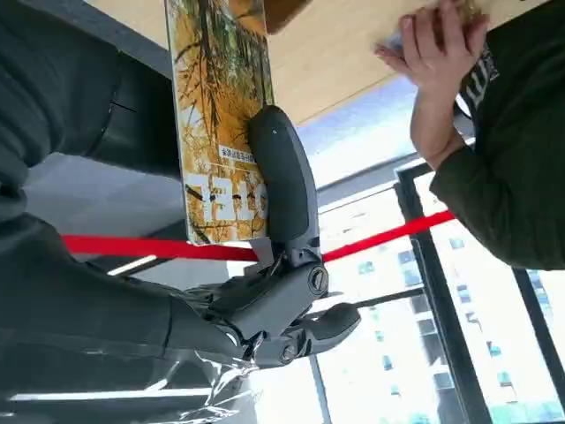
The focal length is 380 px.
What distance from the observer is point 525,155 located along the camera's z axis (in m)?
0.684

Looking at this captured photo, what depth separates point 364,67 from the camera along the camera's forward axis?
1.790ft

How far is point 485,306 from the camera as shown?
2903 millimetres

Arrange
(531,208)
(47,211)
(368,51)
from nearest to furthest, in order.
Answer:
(368,51) → (531,208) → (47,211)

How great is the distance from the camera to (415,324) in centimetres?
320.3

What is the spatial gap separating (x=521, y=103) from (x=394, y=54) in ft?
1.117

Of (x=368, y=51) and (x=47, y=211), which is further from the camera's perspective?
(x=47, y=211)

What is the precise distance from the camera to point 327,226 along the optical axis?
12.574ft

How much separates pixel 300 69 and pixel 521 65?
45.5cm

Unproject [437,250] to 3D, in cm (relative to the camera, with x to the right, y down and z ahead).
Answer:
(128.1, 31.7, 311.3)

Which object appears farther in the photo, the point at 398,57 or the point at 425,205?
the point at 425,205

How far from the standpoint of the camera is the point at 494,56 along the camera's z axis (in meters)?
0.724

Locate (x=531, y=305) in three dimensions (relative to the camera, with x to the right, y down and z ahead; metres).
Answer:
(1.816, 0.678, 2.704)

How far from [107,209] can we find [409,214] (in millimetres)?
2413

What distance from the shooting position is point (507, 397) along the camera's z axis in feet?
8.960

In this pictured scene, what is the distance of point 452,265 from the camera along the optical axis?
3.087 meters

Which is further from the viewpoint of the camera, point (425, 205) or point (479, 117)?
point (425, 205)

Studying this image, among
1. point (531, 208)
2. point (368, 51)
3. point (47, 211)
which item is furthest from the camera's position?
point (47, 211)

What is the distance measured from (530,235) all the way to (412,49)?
432 millimetres

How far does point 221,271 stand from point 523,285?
220.7cm

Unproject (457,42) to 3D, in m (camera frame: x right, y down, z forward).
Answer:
(0.218, -0.210, 0.466)

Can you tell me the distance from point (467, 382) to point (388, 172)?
1742 mm

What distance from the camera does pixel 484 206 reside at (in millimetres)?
726
